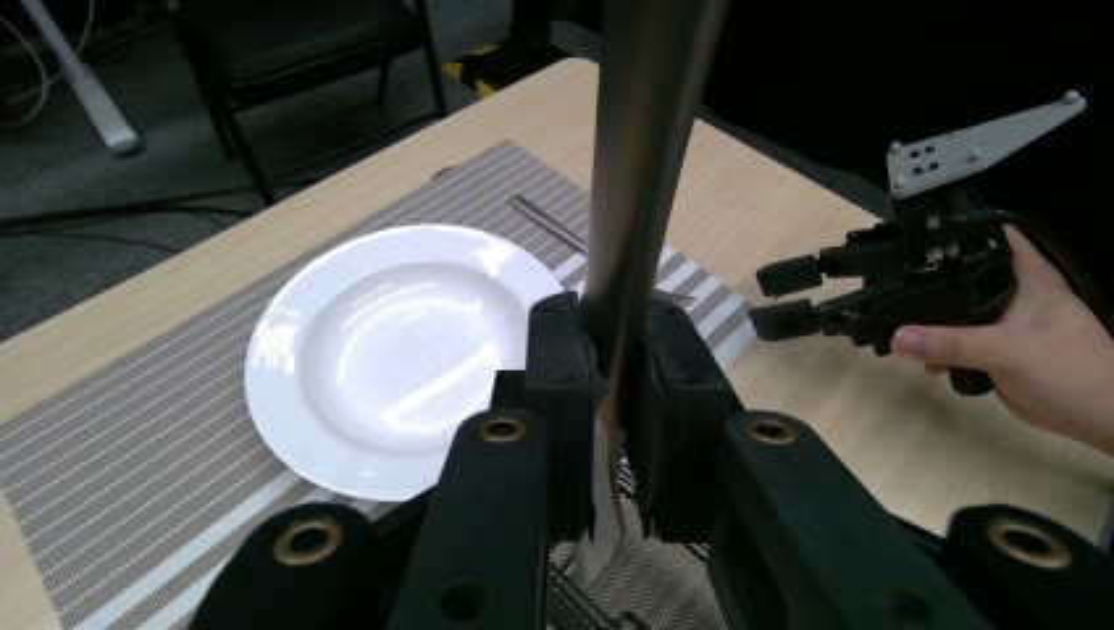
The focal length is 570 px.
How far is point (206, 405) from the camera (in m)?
0.37
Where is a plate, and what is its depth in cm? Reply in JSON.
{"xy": [395, 353], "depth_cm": 39.6}
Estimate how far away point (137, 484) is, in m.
0.34
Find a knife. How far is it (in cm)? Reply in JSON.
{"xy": [642, 198], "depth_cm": 7.1}
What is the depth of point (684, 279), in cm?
45.9
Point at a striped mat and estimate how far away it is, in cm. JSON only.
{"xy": [132, 447], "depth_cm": 35.3}
